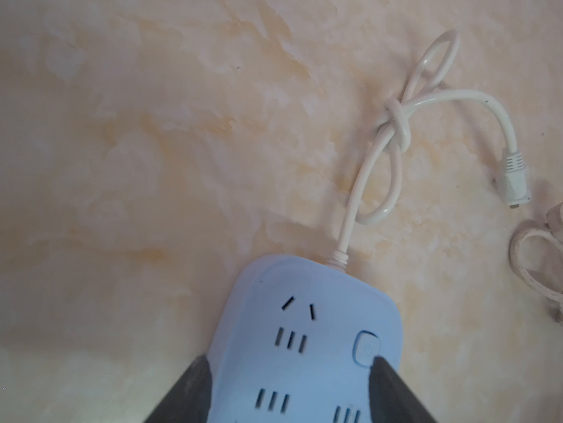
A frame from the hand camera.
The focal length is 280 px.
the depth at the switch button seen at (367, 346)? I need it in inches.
About 5.5 in.
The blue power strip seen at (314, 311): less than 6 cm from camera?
No.
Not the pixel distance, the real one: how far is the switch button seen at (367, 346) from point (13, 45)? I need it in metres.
About 0.208 m.
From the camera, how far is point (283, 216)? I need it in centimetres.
About 16.2 cm.
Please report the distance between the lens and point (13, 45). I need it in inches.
About 4.9 in.
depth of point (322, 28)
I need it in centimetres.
About 18.3 cm.
